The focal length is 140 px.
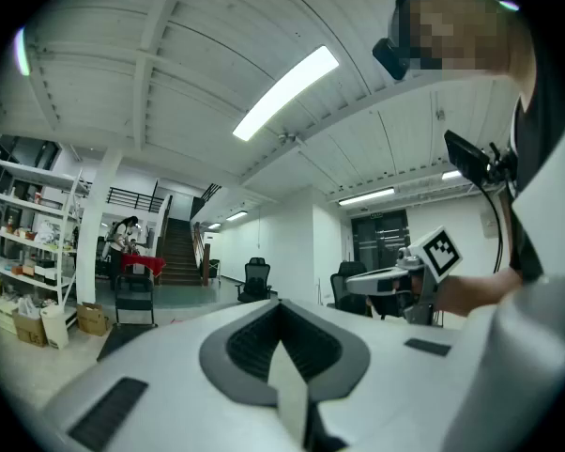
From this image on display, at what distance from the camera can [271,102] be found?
3.271 ft

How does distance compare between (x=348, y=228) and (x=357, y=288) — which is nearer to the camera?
(x=357, y=288)

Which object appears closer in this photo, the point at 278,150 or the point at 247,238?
the point at 278,150

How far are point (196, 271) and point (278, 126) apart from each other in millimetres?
4498

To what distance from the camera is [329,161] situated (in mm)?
2286

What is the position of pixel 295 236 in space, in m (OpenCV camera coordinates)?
(0.283, 0.231, 3.146)

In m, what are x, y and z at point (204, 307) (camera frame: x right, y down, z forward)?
(-1.340, 1.396, 2.025)

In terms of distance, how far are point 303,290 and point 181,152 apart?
3451mm

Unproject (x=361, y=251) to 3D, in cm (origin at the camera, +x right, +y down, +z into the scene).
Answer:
(266.9, 84.1, 437.0)

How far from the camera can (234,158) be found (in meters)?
2.248

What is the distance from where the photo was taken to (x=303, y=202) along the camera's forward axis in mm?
3163

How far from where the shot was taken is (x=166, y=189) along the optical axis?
7213 millimetres

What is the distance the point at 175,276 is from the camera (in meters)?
3.356

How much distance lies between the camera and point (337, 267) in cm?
333.9

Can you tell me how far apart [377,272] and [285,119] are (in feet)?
6.329

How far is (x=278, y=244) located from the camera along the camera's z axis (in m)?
3.487

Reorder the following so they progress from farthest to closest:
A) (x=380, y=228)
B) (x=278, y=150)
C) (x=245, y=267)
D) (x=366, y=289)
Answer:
(x=380, y=228)
(x=245, y=267)
(x=278, y=150)
(x=366, y=289)

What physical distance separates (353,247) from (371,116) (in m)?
4.061

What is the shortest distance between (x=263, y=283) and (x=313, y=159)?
2410 mm

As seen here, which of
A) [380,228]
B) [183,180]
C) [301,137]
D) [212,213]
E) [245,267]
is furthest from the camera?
[183,180]

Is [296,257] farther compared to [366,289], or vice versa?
[296,257]

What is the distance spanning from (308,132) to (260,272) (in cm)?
244.9

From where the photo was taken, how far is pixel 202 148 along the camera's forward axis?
1.943 meters
